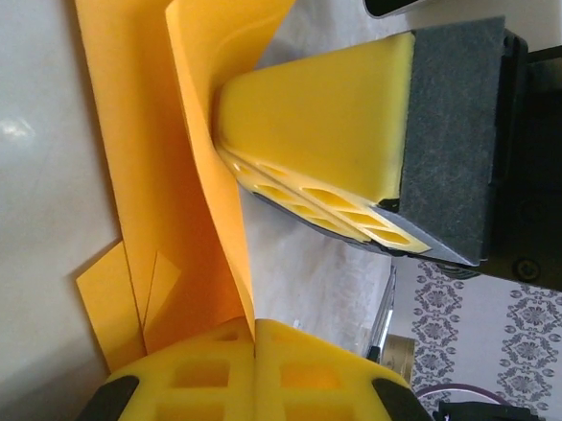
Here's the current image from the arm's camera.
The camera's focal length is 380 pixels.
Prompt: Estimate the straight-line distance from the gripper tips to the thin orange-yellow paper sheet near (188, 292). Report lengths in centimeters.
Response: 2.1

